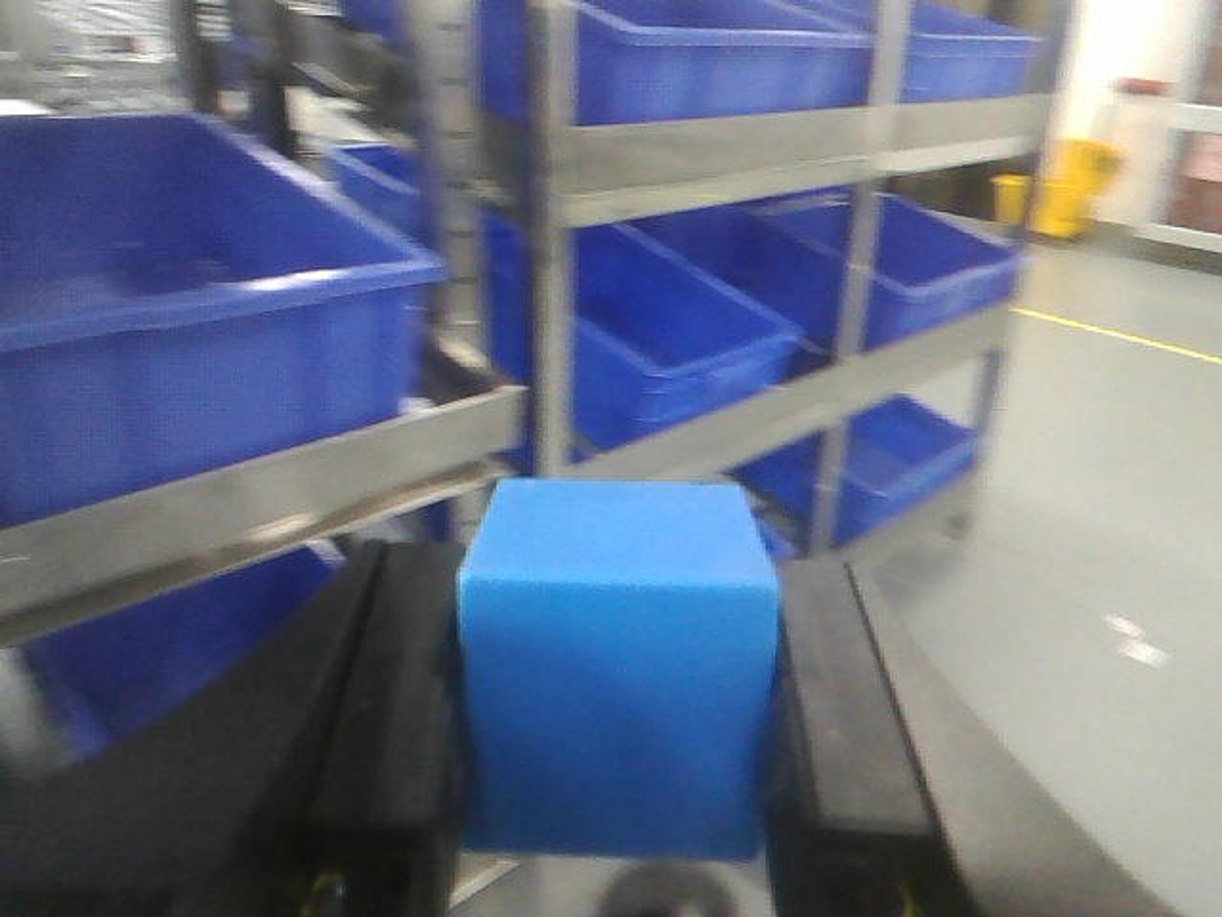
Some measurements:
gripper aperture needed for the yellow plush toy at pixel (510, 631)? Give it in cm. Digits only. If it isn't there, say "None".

None

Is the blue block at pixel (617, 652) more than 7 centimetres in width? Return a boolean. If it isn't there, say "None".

false

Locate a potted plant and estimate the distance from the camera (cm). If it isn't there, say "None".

None

